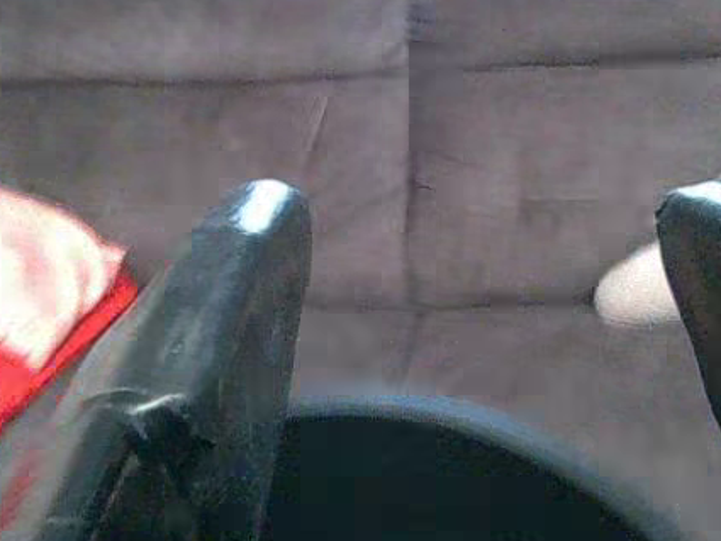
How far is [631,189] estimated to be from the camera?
0.84m

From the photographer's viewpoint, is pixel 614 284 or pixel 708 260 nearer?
pixel 708 260

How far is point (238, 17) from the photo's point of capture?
0.94 metres

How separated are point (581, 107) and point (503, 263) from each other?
0.22m

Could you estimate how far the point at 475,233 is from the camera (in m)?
0.90

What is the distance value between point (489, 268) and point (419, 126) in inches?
8.37

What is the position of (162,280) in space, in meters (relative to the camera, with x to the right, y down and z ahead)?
(-0.020, 0.001, 0.072)

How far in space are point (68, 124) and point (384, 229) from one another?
0.49m

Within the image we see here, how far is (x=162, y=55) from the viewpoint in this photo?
97.1 centimetres

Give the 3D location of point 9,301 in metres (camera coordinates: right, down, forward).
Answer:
(-0.415, 0.035, 0.835)

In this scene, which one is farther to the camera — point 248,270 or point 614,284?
point 614,284

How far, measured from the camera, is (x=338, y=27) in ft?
3.03

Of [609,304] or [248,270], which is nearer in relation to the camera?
[248,270]

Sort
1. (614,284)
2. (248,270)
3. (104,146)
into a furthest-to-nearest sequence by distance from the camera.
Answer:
(104,146) → (614,284) → (248,270)

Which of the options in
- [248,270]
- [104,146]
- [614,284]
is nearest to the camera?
[248,270]

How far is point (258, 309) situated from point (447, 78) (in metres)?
0.90

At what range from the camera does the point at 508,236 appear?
34.75 inches

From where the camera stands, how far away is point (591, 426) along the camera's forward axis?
0.69m

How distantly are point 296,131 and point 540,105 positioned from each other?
328 millimetres

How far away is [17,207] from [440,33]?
0.63 meters

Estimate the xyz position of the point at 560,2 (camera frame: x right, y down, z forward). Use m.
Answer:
(0.259, -0.347, 0.864)

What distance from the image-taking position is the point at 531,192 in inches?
34.38

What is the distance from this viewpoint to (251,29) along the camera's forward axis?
94.2cm
